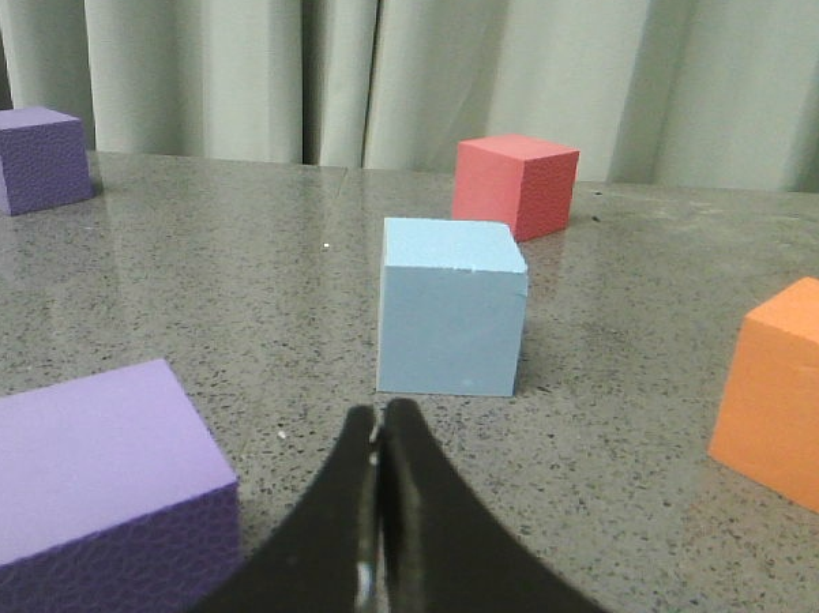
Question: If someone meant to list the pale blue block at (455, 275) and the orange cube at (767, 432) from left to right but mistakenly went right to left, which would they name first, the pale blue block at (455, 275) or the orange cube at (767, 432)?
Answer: the orange cube

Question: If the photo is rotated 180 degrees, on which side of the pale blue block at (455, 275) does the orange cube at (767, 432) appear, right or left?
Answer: left

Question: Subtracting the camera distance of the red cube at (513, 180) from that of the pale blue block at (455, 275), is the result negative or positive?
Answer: negative

